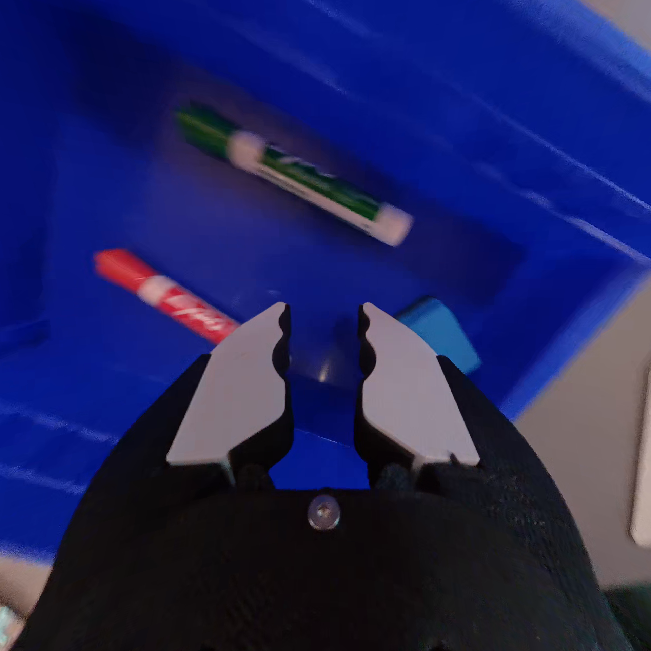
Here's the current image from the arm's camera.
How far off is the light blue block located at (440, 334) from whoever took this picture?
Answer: about 15.9 centimetres
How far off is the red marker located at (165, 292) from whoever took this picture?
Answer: about 15.5 centimetres
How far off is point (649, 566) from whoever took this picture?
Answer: about 28.4 centimetres
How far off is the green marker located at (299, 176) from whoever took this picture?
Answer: about 13.1 centimetres
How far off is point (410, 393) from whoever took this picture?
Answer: about 8.0 centimetres
